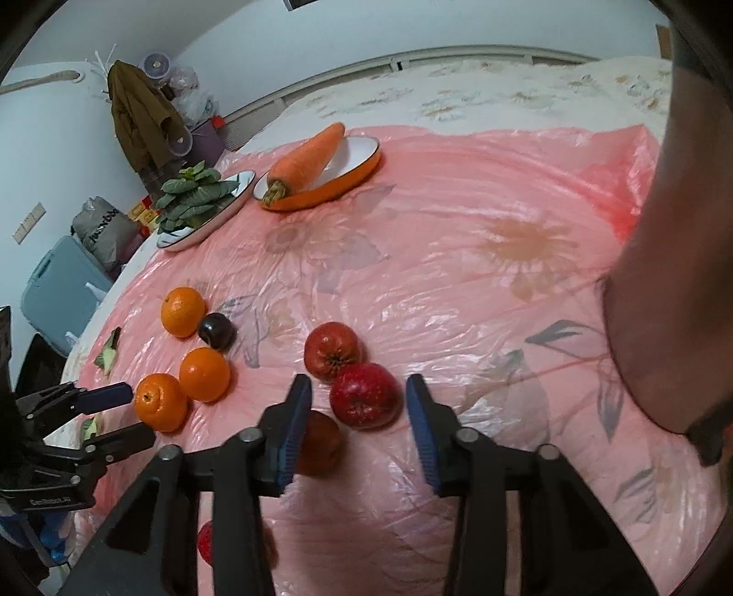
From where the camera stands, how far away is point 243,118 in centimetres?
158.6

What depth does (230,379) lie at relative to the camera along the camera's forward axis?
6.87 inches

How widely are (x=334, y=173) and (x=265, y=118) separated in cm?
185.7

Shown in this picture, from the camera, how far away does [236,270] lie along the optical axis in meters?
0.244

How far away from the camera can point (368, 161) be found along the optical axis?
27.6 centimetres

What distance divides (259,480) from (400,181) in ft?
0.870

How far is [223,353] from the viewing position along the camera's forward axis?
0.190 m

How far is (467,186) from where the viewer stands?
215 millimetres

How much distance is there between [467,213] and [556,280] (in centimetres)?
8.5

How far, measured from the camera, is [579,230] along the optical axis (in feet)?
0.514

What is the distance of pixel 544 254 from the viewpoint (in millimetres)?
154

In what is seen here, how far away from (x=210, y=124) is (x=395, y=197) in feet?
6.860

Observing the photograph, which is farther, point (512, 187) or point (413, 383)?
point (512, 187)

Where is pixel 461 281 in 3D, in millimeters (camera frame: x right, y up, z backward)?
(61, 16, -161)

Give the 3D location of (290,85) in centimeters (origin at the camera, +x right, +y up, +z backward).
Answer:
(-44.4, 145.2, -137.4)

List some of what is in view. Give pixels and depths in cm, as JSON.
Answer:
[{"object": "red apple", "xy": [365, 401], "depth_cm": 11.6}]

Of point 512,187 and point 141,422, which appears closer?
point 141,422

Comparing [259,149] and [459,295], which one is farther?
[259,149]
